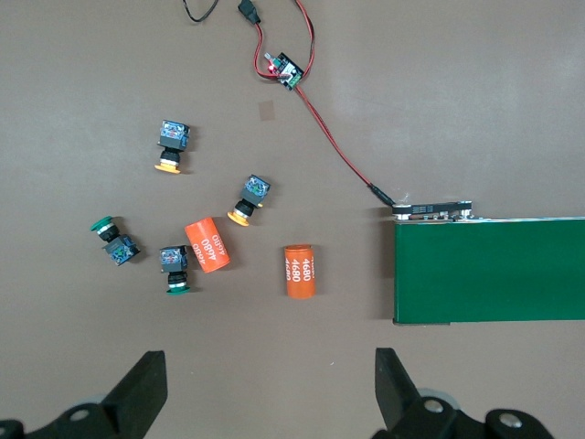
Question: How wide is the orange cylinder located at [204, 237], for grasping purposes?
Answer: 4.4 cm

